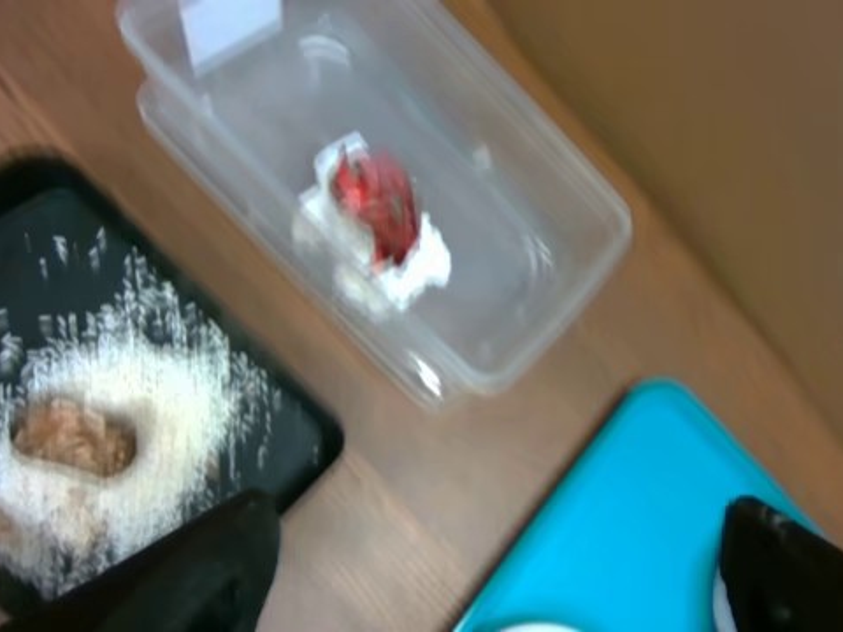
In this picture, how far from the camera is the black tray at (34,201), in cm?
Approx. 36.4 centimeters.
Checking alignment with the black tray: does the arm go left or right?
Left.
